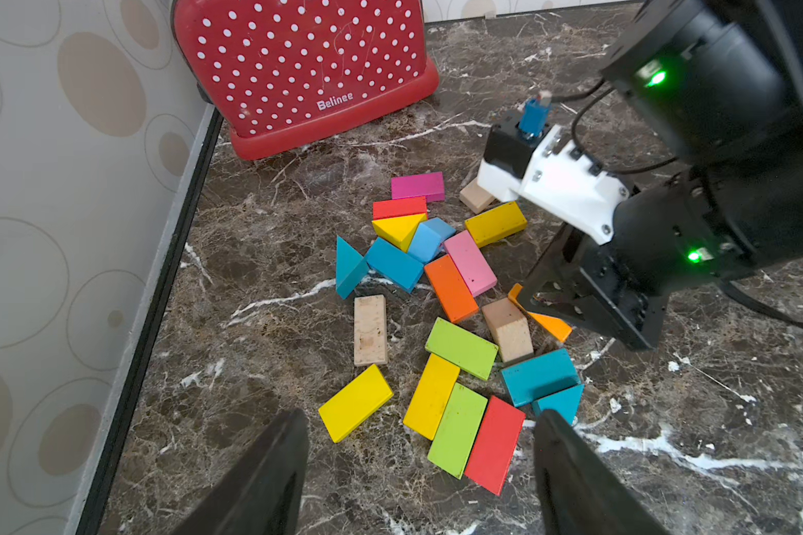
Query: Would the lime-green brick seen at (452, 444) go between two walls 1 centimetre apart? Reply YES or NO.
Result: NO
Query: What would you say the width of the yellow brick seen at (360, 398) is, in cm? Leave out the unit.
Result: 3.1
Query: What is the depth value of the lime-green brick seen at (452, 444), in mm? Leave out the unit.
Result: 278
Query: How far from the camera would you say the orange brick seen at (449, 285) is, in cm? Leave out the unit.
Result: 33.8
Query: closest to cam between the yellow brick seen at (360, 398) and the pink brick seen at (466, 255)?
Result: yellow brick
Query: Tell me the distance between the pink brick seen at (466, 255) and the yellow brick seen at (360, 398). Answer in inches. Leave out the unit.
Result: 6.3
